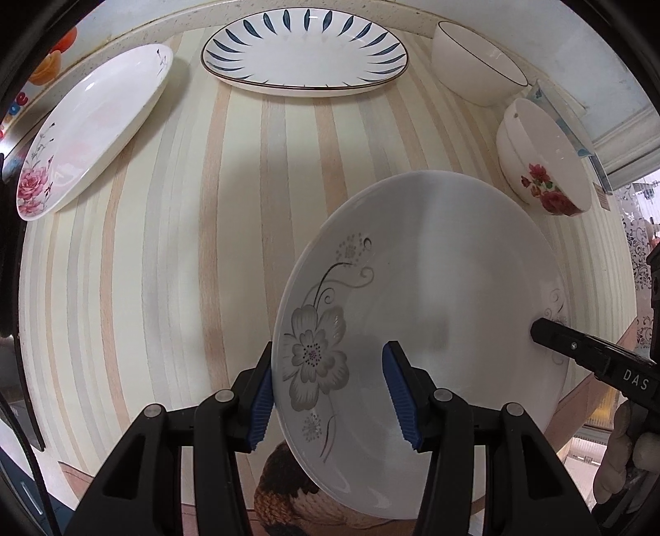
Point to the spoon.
The camera can't see the spoon from here.
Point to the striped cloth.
(x=165, y=268)
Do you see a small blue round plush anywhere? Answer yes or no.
No.
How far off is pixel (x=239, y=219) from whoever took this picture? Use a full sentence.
Measured from the camera, pixel (x=239, y=219) is 5.2 inches away.
